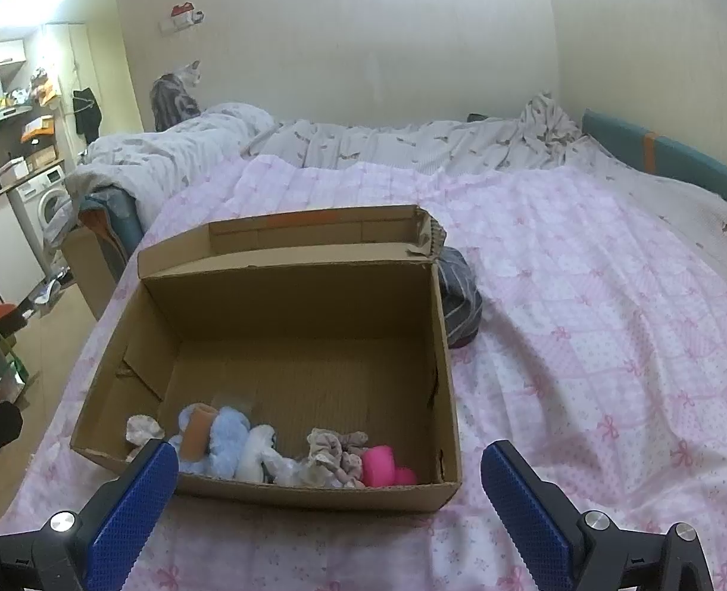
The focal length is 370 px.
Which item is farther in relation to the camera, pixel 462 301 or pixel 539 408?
pixel 462 301

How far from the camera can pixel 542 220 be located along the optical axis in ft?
2.107

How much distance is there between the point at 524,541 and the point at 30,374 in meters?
1.940

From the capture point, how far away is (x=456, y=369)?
0.374m

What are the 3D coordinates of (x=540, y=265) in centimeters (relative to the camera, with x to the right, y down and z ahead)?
(26.4, -5.0, 50.1)

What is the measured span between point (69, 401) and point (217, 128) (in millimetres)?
924

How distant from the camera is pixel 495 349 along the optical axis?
0.384 meters

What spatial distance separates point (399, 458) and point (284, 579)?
0.136 meters

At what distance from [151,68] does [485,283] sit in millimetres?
1868

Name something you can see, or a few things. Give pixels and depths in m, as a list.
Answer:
- dark garment [458, 296]: 0.370 m

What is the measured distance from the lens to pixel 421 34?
1367mm

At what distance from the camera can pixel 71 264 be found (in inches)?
32.98

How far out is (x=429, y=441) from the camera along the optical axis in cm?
29.0

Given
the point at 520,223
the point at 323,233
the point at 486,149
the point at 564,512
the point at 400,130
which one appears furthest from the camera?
the point at 400,130

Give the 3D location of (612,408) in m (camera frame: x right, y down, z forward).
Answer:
(0.240, 0.098, 0.278)

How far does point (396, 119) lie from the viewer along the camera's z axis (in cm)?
159.2

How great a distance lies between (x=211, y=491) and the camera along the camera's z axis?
0.217 meters

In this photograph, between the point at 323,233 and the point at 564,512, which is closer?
the point at 564,512
